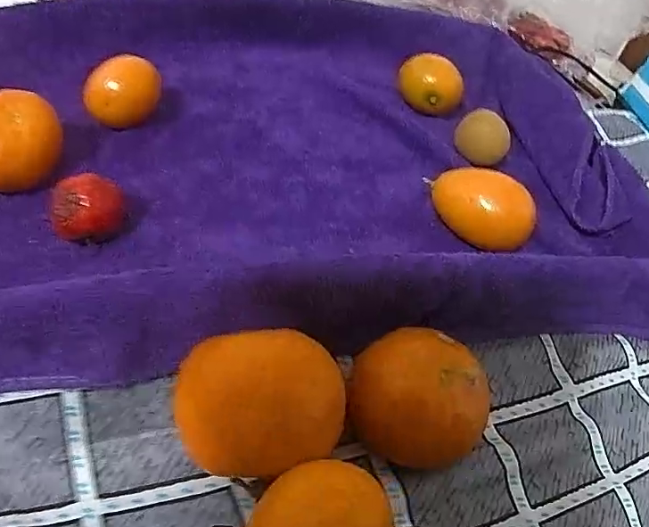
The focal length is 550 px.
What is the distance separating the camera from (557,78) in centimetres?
30.8

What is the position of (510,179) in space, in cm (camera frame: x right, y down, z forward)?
(7.3, -3.6, 21.2)

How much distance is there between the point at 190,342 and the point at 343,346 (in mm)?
46

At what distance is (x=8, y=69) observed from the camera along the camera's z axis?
0.763 ft

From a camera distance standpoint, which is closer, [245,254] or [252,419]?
[252,419]

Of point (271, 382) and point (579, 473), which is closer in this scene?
point (271, 382)

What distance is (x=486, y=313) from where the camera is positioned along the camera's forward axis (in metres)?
0.180

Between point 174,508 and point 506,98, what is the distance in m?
0.282

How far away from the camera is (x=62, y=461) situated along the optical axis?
0.430ft

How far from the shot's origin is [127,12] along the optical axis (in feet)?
0.839

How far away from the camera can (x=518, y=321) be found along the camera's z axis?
189mm

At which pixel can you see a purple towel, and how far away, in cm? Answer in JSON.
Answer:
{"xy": [281, 283], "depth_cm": 14.5}

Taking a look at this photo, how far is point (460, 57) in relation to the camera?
1.033ft

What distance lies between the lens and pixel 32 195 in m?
0.186

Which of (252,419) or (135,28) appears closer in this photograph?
(252,419)

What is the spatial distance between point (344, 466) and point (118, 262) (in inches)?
4.13

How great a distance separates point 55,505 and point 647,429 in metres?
0.211

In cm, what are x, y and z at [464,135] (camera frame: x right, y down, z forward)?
(6.6, -6.4, 25.5)
